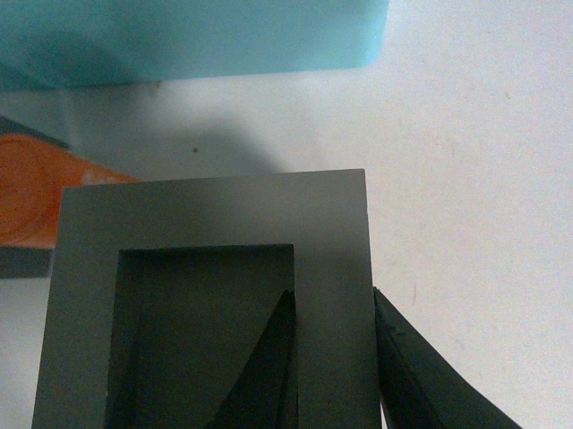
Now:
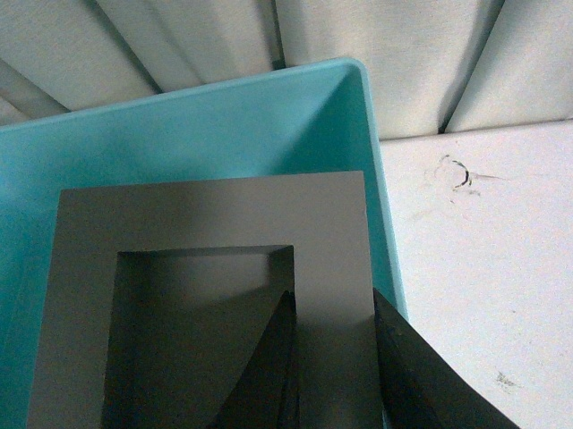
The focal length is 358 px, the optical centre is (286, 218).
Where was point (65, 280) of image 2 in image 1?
on the gripper
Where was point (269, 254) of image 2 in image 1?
moved
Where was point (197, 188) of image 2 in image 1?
moved
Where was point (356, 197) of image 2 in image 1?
moved
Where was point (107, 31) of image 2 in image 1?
out of view
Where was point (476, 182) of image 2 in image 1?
out of view
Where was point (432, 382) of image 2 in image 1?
on the gripper
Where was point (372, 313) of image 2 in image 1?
on the gripper
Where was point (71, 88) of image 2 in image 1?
out of view
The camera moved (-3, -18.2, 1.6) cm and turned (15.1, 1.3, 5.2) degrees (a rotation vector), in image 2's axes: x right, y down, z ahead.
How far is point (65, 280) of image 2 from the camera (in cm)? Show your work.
Same point in image 1: it moves with the camera, so can't triangulate
Depth by eye ≈ 9.2 cm
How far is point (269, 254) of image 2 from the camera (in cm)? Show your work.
Same point in image 1: it moved, so can't triangulate
Depth by eye ≈ 10.2 cm
